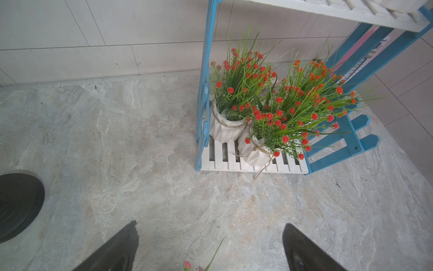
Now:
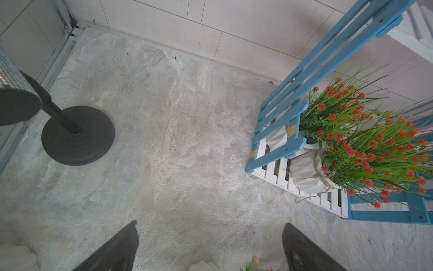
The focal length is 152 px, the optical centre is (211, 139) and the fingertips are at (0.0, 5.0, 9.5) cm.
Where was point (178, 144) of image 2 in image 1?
[117, 172]
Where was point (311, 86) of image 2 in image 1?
[207, 68]
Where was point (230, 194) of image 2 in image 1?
[185, 199]
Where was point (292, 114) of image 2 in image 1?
[203, 101]
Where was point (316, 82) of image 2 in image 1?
[206, 62]
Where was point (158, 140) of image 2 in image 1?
[94, 176]
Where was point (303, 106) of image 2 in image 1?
[204, 90]
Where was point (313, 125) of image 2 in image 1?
[225, 103]
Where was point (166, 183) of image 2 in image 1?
[112, 217]
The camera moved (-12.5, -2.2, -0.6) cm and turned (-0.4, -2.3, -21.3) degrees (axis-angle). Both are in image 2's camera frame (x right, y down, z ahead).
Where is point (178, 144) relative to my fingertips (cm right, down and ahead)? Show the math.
In image 1: (117, 172)
Lens distortion: small
With the camera's turn undone = (117, 172) rotated by (0.4, 2.3, 21.3) degrees = (120, 136)
Parallax in x = 120 - 178 = -58 px
Pixels from centre = 120 - 211 = -91 px
Depth = (focal length * move right - pixels from centre * move ahead) / parallax = (152 * (-12.5) - (-91) * (-0.6)) / (-58) = (-1900 - 54.6) / (-58) = -1954.6 / (-58) = 33.7 cm
Right of the camera ≈ -7.3 cm
Down from the camera ≈ 0.9 cm
Offset = (right, down, depth) - fingertips = (-7.3, 0.9, 33.7) - (0.0, 5.0, 9.5) = (-7.3, -4.1, 24.2) cm
Would closing now pinch that exact spot? no
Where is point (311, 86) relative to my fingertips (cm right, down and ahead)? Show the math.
In image 1: (207, 68)
Lens distortion: small
With the camera's turn undone = (207, 68) rotated by (0.4, 2.3, 21.3) degrees = (239, 71)
Parallax in x = 239 - 311 = -72 px
Pixels from centre = 239 - 211 = 28 px
Depth = (focal length * move right - pixels from centre * move ahead) / parallax = (152 * (-12.5) - 28 * (-0.6)) / (-72) = (-1900 - (-16.8)) / (-72) = -1883.2 / (-72) = 26.2 cm
Right of the camera ≈ 17.3 cm
Down from the camera ≈ -8.6 cm
Offset = (right, down, depth) - fingertips = (17.3, -8.6, 26.2) - (0.0, 5.0, 9.5) = (17.3, -13.6, 16.7) cm
Would closing now pinch that exact spot? no
